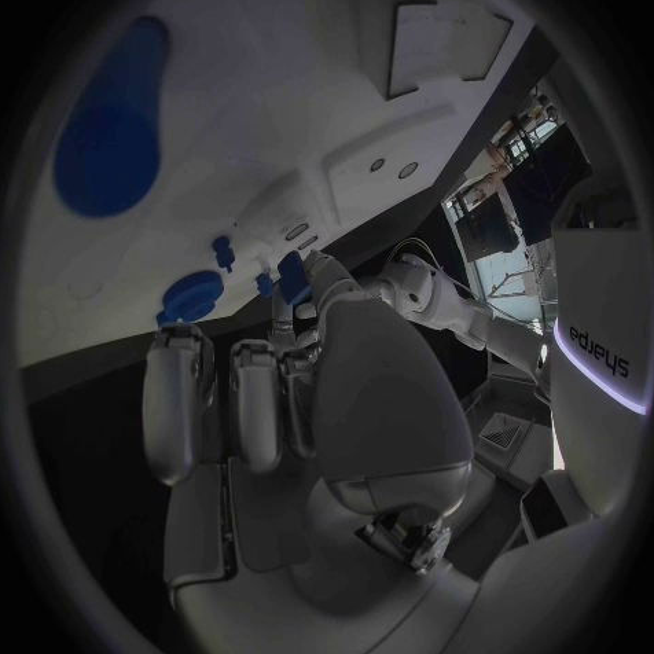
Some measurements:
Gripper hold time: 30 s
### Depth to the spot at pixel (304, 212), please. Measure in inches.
5.6

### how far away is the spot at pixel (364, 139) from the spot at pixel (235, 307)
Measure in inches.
10.4

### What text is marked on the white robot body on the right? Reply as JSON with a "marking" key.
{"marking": "sharpa"}

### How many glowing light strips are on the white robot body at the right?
There is one glowing strip.

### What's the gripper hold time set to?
30 s

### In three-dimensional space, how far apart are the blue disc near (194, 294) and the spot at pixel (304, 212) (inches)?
4.4

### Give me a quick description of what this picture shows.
A dim fisheye view from a robot's wrist shows its grey hand near several blue parts on a white surface, with another robot arm and a white robot body in view.

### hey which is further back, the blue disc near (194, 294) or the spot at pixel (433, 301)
spot at pixel (433, 301)

